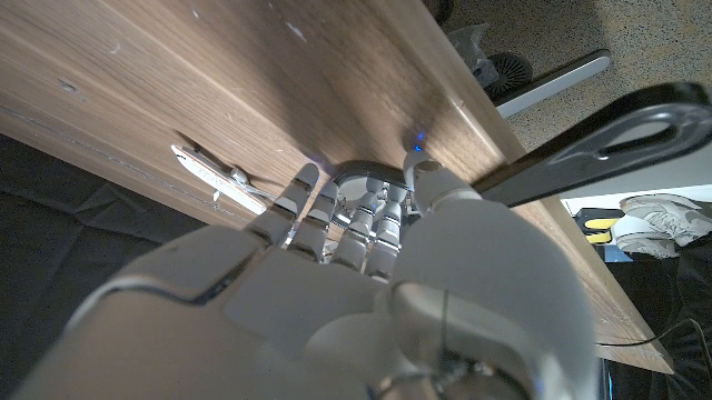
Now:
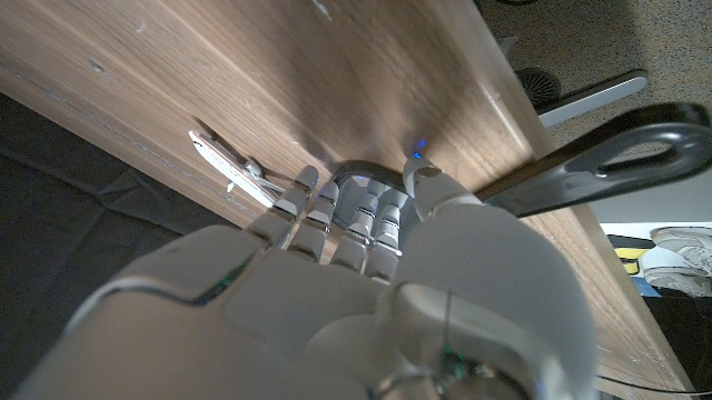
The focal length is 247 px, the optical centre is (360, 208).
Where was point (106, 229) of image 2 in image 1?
[86, 247]
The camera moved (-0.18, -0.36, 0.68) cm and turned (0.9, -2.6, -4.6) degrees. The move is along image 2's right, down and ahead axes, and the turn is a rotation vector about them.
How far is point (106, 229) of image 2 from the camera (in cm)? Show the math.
Match in image 1: (86, 247)
Lens distortion: small
Without the rotation = (86, 247) rotated by (-0.9, 2.6, 4.6) degrees = (107, 228)
Shift in x = 107 - 106 = 1 px, too small to triangulate
Estimated depth ≈ 55.2 cm
